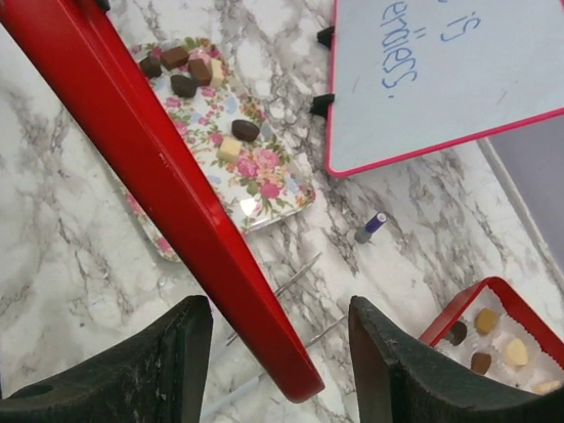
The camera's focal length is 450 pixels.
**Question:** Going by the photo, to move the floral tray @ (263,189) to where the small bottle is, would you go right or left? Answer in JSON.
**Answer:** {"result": "right"}

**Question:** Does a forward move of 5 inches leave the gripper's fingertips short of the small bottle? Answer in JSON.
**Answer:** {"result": true}

